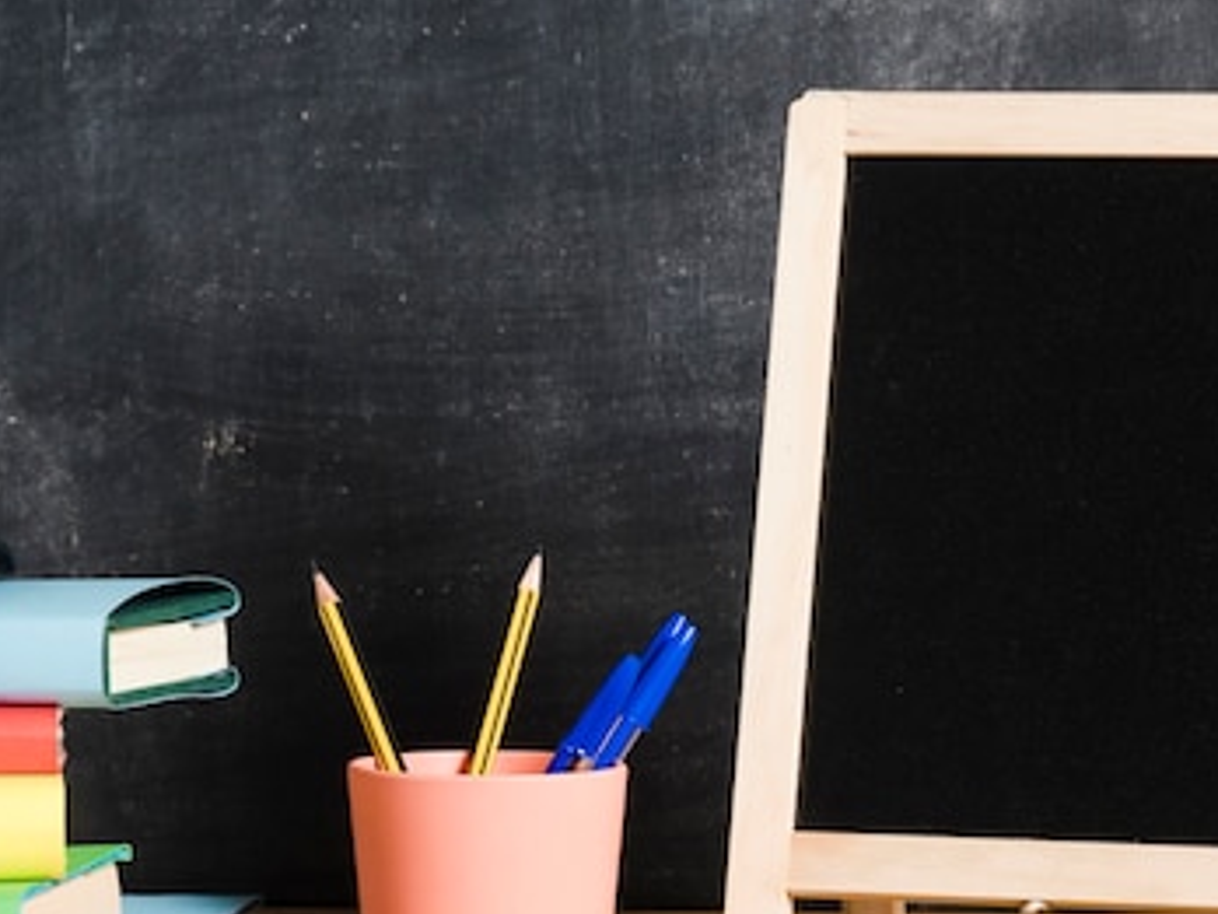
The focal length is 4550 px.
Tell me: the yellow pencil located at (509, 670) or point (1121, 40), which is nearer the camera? the yellow pencil located at (509, 670)
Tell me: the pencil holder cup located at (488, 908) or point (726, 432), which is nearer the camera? the pencil holder cup located at (488, 908)
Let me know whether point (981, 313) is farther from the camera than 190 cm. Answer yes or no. no
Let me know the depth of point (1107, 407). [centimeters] 142.6 cm
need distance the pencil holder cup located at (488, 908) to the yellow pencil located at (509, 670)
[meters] 0.088 m
